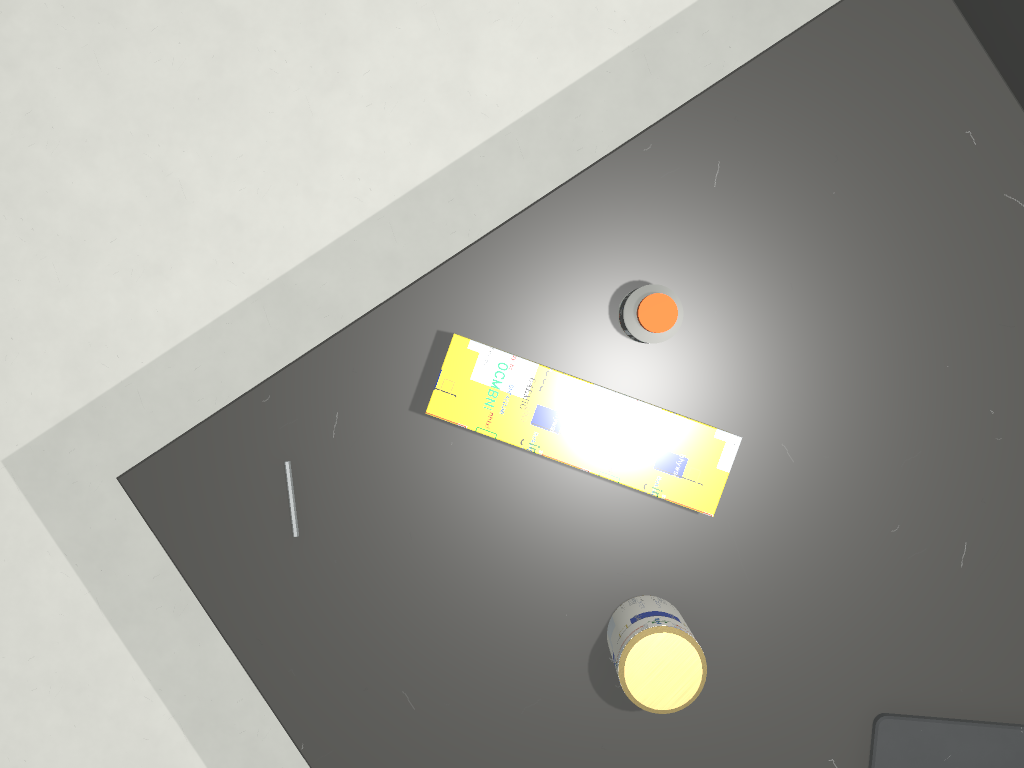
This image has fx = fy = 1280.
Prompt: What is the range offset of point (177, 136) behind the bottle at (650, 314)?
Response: Approximately 796 mm.

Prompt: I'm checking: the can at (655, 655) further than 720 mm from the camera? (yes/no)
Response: Yes.

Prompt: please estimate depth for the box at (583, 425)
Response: Approximately 1000 mm.

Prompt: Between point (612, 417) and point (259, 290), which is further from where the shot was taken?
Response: Point (259, 290).

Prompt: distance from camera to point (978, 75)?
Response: Approximately 1056 mm.

